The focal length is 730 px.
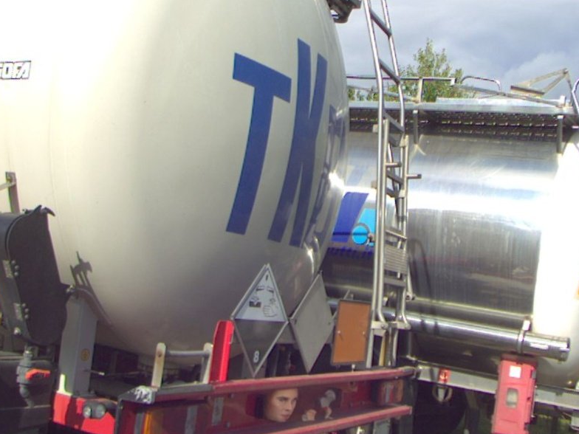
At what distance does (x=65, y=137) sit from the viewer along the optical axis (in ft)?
8.80

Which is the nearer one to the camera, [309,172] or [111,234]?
[111,234]

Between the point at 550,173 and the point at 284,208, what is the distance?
3.42 m

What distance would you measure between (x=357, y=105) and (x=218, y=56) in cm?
117

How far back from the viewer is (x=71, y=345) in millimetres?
2751

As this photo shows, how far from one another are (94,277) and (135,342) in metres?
0.37

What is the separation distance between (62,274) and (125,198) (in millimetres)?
354

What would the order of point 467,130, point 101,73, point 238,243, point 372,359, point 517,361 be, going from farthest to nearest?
point 467,130 → point 517,361 → point 372,359 → point 238,243 → point 101,73

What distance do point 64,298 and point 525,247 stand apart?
4130 mm

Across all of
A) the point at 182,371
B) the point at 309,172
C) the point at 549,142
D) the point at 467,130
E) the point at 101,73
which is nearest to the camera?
the point at 101,73

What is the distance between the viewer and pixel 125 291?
9.28ft

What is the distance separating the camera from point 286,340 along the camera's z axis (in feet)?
8.92

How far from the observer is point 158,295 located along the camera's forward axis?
287 centimetres

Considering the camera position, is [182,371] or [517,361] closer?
[182,371]

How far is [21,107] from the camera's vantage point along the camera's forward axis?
277 centimetres

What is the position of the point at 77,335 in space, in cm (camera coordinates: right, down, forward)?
(-84, 45, 285)

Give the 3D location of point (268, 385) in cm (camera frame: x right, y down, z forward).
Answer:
(-13, 103, 454)

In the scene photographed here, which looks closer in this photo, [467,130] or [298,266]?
[298,266]

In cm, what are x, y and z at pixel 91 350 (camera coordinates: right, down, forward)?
(-81, 53, 293)

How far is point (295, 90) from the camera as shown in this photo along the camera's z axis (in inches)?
123

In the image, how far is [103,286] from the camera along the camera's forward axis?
2843 millimetres

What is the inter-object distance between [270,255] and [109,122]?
93 cm

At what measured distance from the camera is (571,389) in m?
5.93
